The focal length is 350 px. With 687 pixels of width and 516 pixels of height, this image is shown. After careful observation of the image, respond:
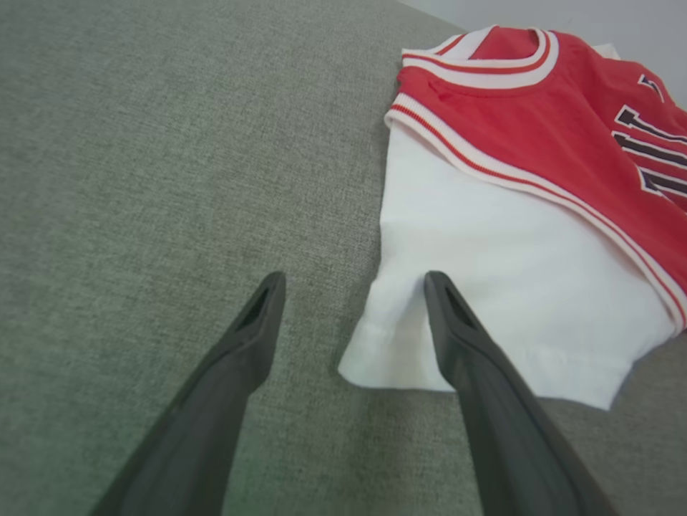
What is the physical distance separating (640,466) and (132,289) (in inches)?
7.33

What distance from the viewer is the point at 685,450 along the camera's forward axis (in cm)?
12.2

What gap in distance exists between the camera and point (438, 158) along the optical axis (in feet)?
0.55

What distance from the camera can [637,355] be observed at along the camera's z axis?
0.14m

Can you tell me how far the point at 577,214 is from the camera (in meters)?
0.17

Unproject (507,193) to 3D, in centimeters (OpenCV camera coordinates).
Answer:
(7.9, -3.1, 16.4)

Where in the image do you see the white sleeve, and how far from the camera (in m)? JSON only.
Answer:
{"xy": [508, 287], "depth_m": 0.142}

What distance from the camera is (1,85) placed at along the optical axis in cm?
12.1

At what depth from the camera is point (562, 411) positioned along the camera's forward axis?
120 millimetres

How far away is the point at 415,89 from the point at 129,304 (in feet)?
0.54

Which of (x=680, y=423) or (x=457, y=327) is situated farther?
(x=680, y=423)

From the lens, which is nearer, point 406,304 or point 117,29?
point 406,304

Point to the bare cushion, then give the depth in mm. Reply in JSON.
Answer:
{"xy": [71, 214], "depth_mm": 105}

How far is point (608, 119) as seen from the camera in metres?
0.21

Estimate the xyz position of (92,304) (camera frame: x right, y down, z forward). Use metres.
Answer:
(-0.071, 0.013, 0.095)

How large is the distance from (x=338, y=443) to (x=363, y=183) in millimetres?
96

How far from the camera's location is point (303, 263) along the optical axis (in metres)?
0.12

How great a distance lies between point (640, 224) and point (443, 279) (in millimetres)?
151

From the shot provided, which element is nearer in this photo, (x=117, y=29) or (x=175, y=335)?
(x=175, y=335)
